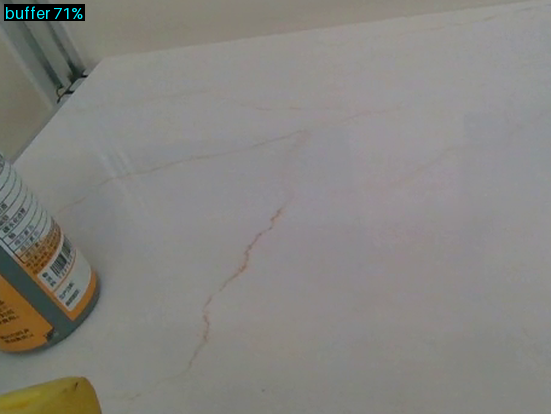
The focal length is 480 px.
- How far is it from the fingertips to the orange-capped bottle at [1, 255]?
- 15.7 centimeters
